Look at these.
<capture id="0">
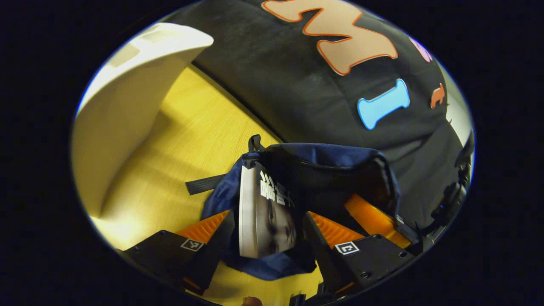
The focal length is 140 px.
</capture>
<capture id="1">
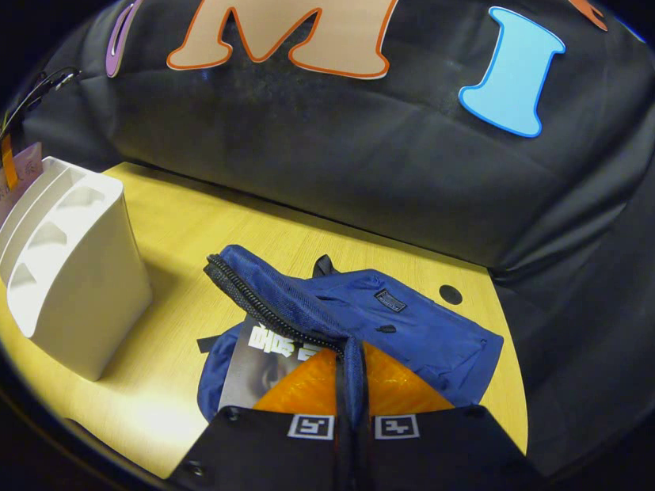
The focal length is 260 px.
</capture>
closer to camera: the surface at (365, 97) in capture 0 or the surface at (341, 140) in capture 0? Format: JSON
{"value": "surface at (365, 97) in capture 0"}

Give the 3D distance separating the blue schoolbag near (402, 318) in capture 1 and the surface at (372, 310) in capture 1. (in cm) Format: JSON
{"value_cm": 4.8}

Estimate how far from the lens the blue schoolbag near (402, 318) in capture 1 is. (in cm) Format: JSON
{"value_cm": 35.4}

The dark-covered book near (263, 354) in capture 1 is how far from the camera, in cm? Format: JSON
{"value_cm": 22.8}

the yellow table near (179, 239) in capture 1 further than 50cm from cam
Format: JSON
{"value": false}

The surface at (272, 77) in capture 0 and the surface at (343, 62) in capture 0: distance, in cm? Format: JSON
{"value_cm": 16.9}

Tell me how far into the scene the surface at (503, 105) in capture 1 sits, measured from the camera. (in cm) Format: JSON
{"value_cm": 27.5}

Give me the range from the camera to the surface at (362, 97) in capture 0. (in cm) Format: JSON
{"value_cm": 22.4}

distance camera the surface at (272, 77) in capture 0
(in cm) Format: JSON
{"value_cm": 27.2}

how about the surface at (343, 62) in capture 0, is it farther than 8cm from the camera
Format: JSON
{"value": true}

